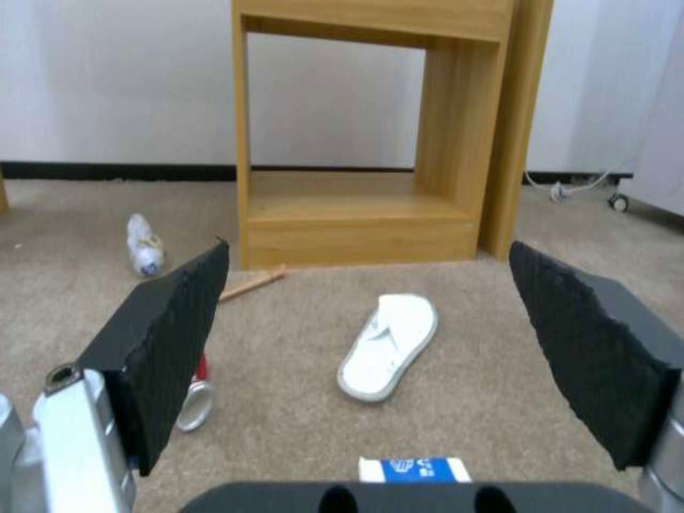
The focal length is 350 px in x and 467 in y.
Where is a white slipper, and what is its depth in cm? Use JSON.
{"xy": [397, 332], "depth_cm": 56.8}
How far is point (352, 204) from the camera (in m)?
0.86
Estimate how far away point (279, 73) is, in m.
1.26
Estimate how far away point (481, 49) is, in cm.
79.4
